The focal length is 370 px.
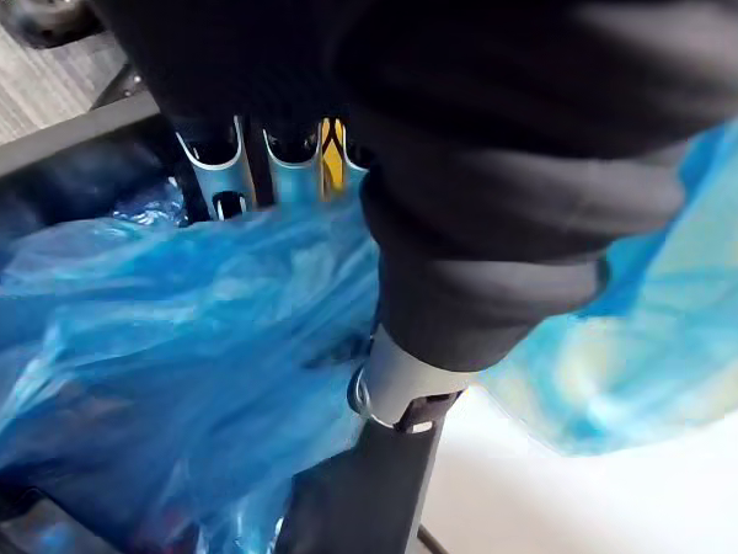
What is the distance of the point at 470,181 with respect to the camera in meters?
0.071

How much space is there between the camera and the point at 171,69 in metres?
0.070

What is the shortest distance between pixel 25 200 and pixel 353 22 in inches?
6.93

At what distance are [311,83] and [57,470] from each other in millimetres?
182

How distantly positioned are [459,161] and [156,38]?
56mm

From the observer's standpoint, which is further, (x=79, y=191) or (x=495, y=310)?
(x=79, y=191)

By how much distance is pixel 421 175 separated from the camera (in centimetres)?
7.8

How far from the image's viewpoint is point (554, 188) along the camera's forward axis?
6.8 centimetres

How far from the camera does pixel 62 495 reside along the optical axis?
0.155 m

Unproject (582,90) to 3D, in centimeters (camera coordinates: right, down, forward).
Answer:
(3.1, -2.7, 5.5)

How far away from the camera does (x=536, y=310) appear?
0.092 metres

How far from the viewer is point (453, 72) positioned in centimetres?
6.1

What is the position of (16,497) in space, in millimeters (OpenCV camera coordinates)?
(-137, 86, 142)

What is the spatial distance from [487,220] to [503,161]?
0.013m

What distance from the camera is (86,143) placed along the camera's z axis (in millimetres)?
172

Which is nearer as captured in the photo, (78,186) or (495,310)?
(495,310)

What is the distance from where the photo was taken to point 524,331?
107 mm

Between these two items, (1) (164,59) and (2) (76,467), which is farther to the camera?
(2) (76,467)

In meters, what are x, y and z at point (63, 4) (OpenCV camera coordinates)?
(-0.366, -0.326, 0.462)

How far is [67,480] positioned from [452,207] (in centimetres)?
19.1

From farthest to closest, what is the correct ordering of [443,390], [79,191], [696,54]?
[79,191]
[443,390]
[696,54]

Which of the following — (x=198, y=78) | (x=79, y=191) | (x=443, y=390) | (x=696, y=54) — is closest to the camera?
(x=696, y=54)

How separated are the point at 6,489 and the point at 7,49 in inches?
21.65
